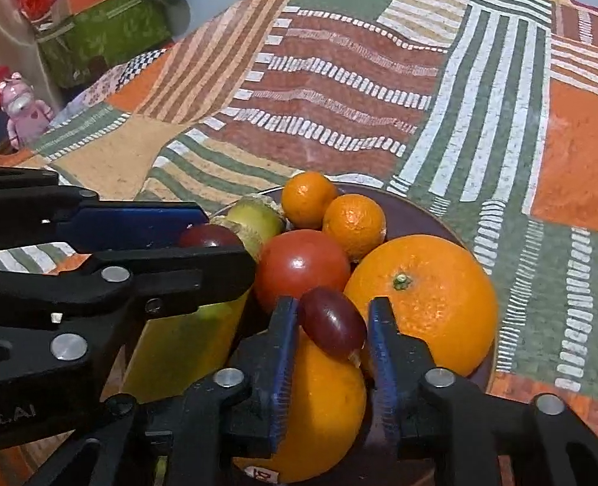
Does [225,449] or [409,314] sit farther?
[409,314]

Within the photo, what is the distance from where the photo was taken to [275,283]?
0.535ft

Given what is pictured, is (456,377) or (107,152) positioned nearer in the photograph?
(456,377)

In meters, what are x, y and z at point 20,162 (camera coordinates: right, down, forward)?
(-0.300, -0.079, 0.299)

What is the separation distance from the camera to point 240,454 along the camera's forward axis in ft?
0.228

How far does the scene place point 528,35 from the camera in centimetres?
29.9

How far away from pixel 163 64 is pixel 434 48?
1.055 ft

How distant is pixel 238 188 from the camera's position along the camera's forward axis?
0.905 ft

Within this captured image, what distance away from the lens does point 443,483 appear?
0.051 m

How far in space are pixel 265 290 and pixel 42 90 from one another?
1.718 metres

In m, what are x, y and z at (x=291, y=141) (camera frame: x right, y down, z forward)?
(-0.007, -0.086, 0.302)

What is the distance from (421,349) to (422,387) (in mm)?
17

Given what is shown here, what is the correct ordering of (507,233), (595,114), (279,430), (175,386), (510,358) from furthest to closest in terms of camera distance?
1. (595,114)
2. (507,233)
3. (510,358)
4. (175,386)
5. (279,430)

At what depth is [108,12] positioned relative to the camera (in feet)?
3.444

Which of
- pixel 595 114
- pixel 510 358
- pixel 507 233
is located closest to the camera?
pixel 510 358

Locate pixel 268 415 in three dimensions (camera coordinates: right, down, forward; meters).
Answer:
(-0.007, 0.037, 0.073)

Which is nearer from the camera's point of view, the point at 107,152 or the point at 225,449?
the point at 225,449

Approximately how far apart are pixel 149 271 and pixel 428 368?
75mm

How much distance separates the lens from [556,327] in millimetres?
152

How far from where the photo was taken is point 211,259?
103 mm

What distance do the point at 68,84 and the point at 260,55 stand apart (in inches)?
54.38

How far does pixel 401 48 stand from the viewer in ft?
1.073

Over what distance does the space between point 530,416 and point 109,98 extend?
50.7cm
